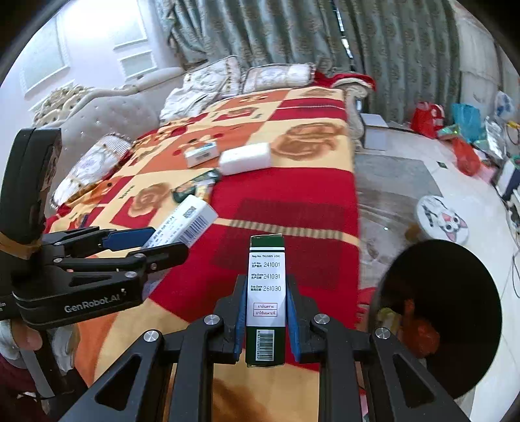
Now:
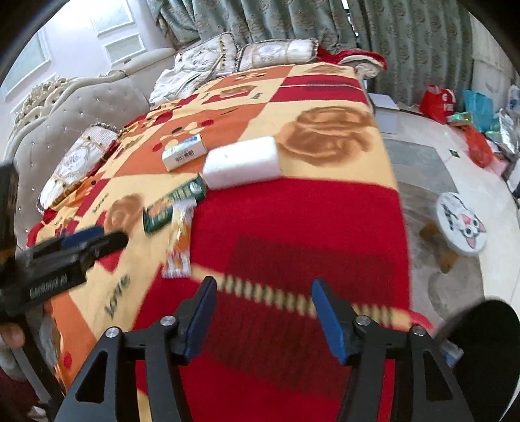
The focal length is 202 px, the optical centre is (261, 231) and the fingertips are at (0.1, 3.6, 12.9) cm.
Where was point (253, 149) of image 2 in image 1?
[254, 149]
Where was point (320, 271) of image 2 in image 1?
[294, 213]
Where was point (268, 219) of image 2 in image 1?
[262, 189]
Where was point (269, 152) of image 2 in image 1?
[264, 151]
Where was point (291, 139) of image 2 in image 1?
[281, 146]
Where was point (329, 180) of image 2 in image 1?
[304, 167]
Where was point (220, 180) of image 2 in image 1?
[231, 169]
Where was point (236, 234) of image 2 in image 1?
[241, 197]
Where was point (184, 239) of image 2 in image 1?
[206, 201]
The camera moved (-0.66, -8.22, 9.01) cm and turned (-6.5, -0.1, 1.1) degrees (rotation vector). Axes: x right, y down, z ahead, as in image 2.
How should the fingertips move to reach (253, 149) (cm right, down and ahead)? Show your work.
In image 1: (254, 149)
Lens distortion: too large to triangulate
Depth by eye ≈ 21.8 cm
Right of the camera ≈ -0.9 cm
Down from the camera ≈ -9.5 cm
From the fingertips = (right, down, depth) - fingertips = (-0.9, -9.5, 21.8) - (0.1, 3.6, 12.9) = (-1.0, -13.1, 8.9) cm
Between the fingers? no
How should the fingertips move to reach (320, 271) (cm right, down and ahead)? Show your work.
In image 1: (294, 213)
Lens distortion: small
Corrected for the turn = (294, 213) rotated by (6.5, 0.1, -1.1) degrees = (294, 189)
Parallax in y = 189 - 271 = -82 px
Pixels from centre = 189 - 231 = -42 px
Depth = (focal length × move down - pixels from centre × move ahead) / parallax = (202 × (-8.22) - (-42) × 9.01) / (-82) = (-1660.44 - (-378.42)) / (-82) = -1282.02 / (-82) = 15.6 cm
Right of the camera ≈ 4.8 cm
Down from the camera ≈ 3.2 cm
From the fingertips = (right, down, depth) - fingertips = (4.8, 3.2, 15.6) - (0.1, 3.6, 12.9) = (4.7, -0.4, 2.7) cm
Between the fingers? no
